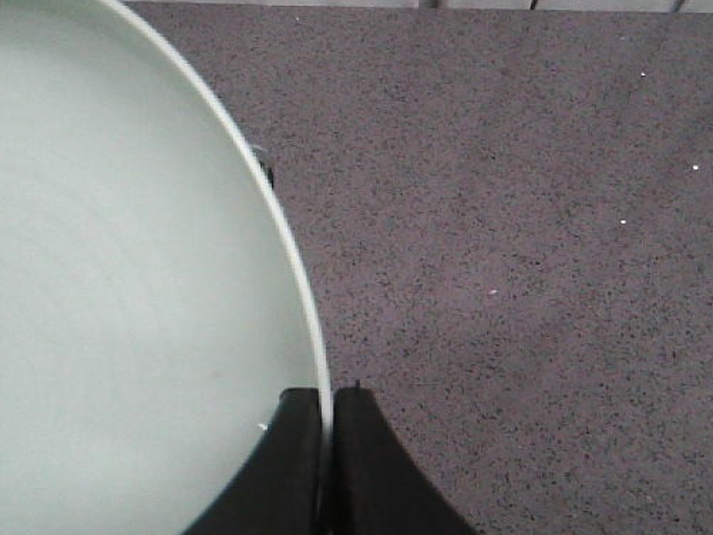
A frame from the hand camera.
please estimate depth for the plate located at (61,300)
15 cm
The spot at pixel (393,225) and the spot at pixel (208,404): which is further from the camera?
the spot at pixel (393,225)
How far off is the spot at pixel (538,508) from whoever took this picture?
39 cm
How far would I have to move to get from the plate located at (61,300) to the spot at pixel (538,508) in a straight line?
31 cm
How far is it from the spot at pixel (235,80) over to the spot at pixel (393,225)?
19 cm
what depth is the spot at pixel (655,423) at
42 cm
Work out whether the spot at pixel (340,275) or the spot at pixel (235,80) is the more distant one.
the spot at pixel (235,80)
